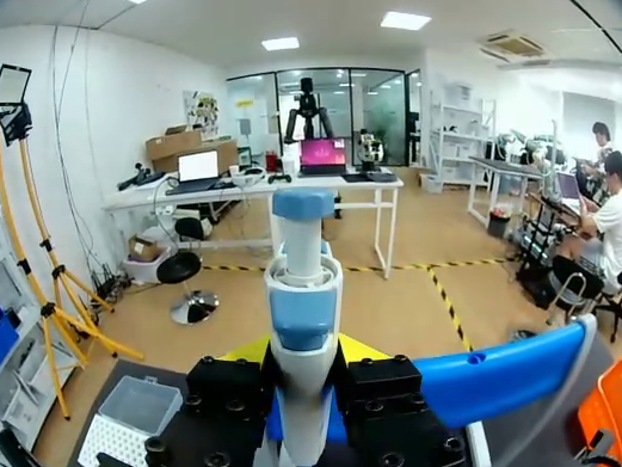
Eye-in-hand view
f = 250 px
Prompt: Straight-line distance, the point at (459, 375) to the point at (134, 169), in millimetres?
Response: roughly 3138 mm

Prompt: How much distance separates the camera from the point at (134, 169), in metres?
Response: roughly 2.306 m

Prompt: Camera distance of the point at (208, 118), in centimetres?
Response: roughly 407.3 cm

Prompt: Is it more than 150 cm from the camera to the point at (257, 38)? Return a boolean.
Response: true

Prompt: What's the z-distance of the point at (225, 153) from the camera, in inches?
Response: roughly 121.1 in

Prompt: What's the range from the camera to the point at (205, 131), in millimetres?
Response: roughly 4016 mm

